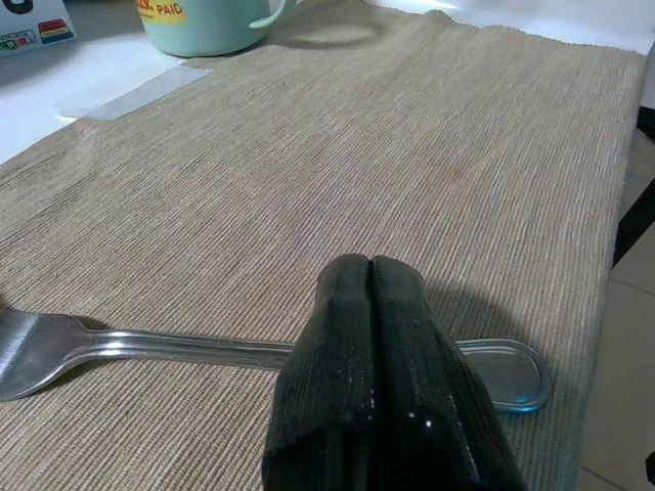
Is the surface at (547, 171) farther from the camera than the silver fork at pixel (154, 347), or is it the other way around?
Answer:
The surface at (547, 171)
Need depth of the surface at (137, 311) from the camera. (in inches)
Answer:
5.0 in
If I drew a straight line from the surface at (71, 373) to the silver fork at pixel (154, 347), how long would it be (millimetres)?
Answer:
22 mm
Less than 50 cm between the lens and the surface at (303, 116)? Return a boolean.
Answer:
True
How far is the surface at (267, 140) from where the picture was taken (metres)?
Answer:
0.194 m
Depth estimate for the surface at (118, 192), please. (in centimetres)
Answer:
16.7 cm
